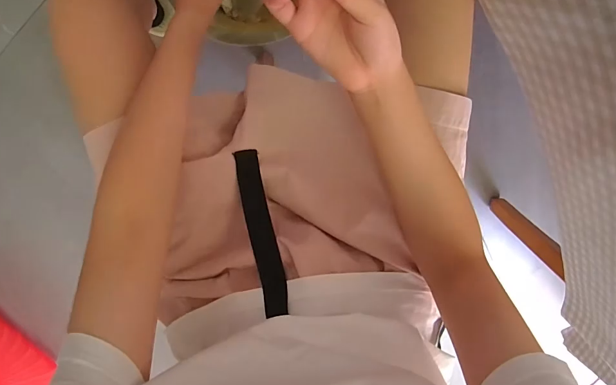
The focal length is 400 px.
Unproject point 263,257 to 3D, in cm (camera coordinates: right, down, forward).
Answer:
(-4.1, 6.2, 37.2)

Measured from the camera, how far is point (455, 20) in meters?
0.37

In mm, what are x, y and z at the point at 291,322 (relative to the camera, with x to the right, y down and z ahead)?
(-13, 113, 332)

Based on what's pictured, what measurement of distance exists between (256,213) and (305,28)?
18.8cm

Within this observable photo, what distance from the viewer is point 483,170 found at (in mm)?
1082

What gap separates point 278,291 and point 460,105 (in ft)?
0.86

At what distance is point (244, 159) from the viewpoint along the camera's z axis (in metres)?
0.40

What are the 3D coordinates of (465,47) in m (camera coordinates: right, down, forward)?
(0.176, -0.157, 0.390)

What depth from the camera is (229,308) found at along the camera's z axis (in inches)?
14.33

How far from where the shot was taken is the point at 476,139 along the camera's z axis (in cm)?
108.2

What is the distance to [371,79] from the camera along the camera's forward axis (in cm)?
28.1

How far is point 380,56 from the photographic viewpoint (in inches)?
10.48

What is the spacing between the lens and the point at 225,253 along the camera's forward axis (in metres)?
0.39

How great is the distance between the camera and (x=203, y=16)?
1.152 ft
